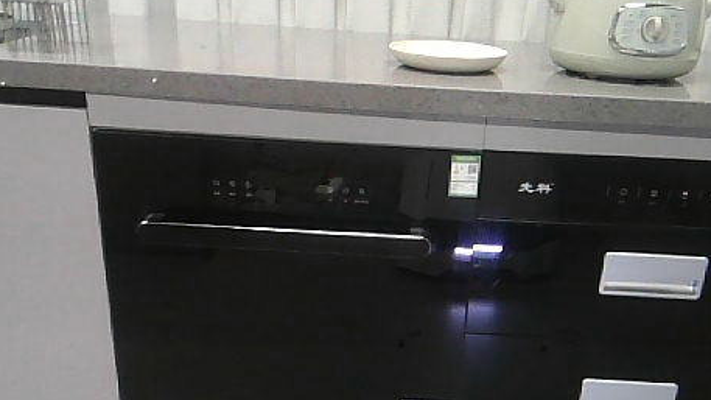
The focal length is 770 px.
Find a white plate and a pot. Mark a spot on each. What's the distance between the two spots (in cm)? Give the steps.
White plate: pixel (420, 53), depth ≈ 131.2 cm
Pot: pixel (610, 31), depth ≈ 116.9 cm
Difference in the image plane ≈ 28.2 cm
Depth difference = 131.2 - 116.9 = 14.3 cm
Total distance = sqrt(difference in the image plane^2 + depth difference^2) = sqrt(28.2^2 + 14.3^2) = 31.6 cm
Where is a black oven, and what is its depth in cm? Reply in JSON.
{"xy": [607, 319], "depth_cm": 126.9}
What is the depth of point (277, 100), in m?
1.116
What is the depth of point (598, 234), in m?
1.206
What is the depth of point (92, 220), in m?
1.197
